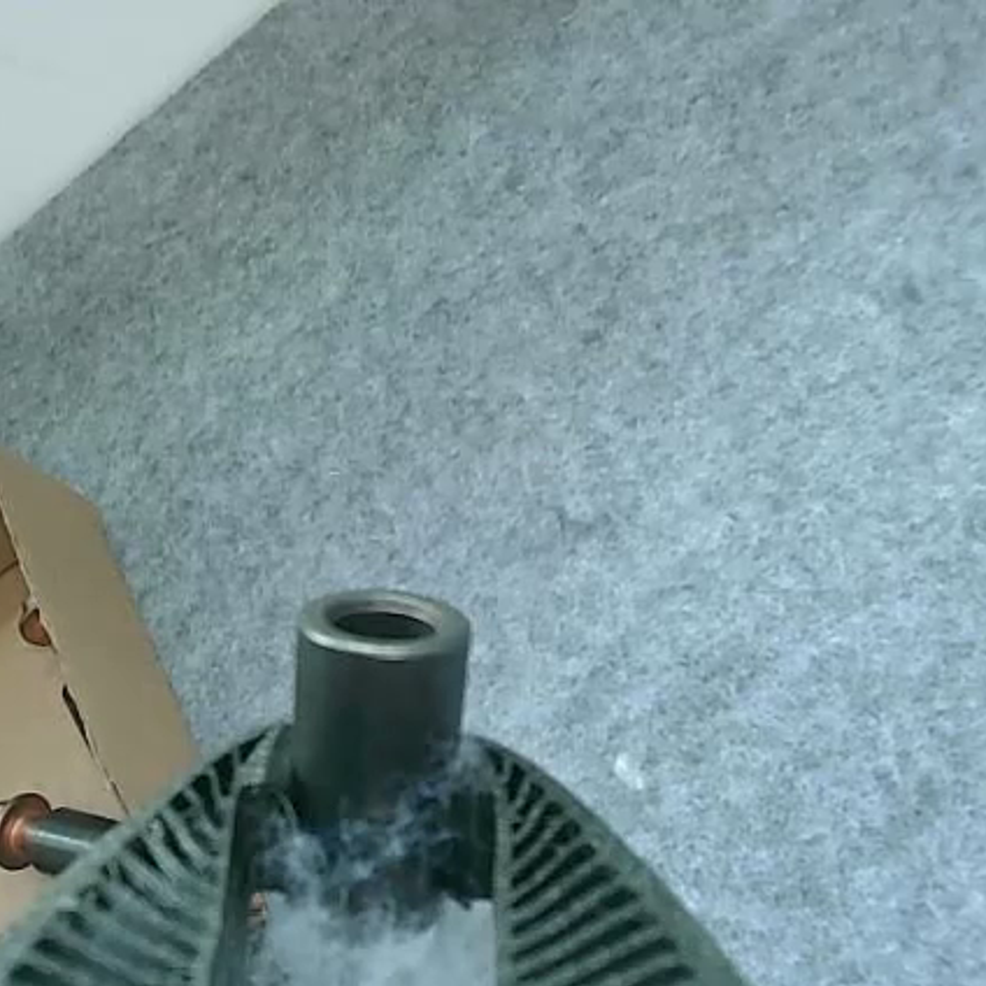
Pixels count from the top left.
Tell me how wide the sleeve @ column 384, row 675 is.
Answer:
1.8 cm
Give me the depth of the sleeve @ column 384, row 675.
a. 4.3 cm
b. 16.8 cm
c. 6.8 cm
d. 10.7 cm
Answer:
d
